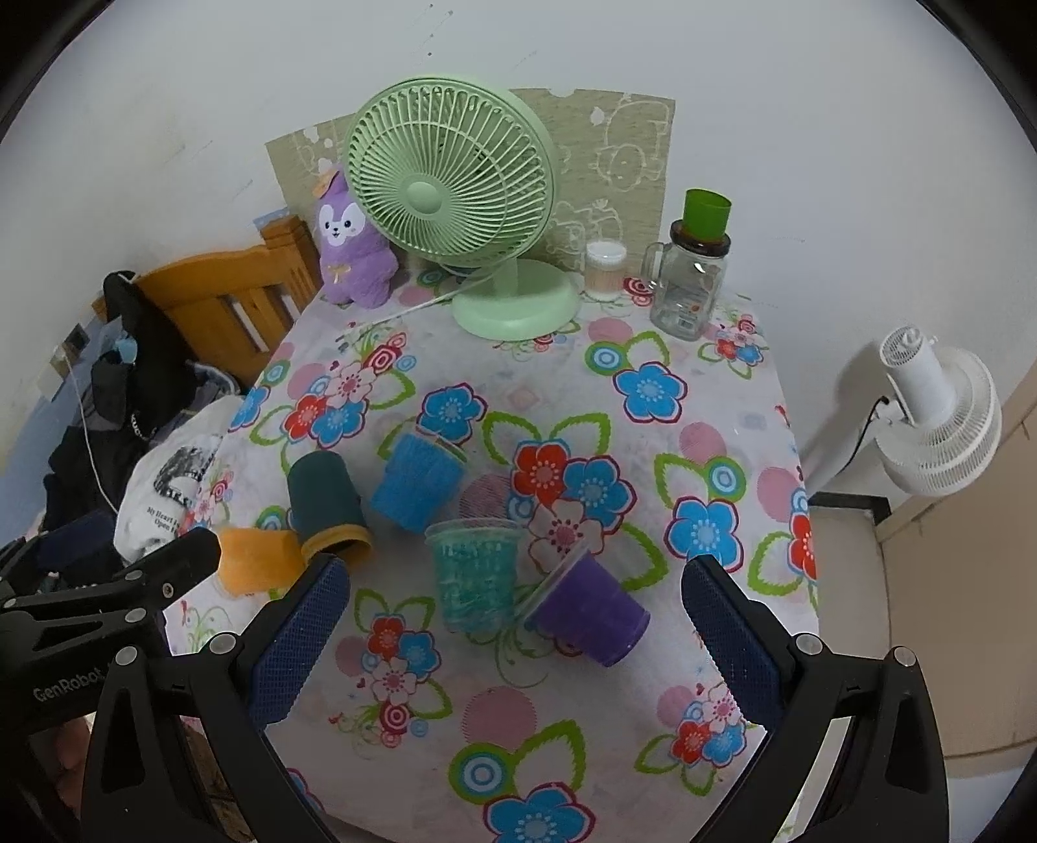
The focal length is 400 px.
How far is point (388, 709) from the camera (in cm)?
26.5
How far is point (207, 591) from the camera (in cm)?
32.2
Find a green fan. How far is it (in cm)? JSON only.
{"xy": [452, 165], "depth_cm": 26.7}
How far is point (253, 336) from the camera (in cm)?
79.6
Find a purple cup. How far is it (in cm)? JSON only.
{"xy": [581, 604], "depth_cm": 24.9}
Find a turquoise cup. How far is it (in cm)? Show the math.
Location: (473, 551)
Edges: (435, 575), (515, 575)
Size in pixels = 515 - 435 = 80 px
Real size ≈ 5.9 cm
Distance from the camera = focal length * real size / size in pixels = 400 * 5.9 / 80 = 29.5 cm
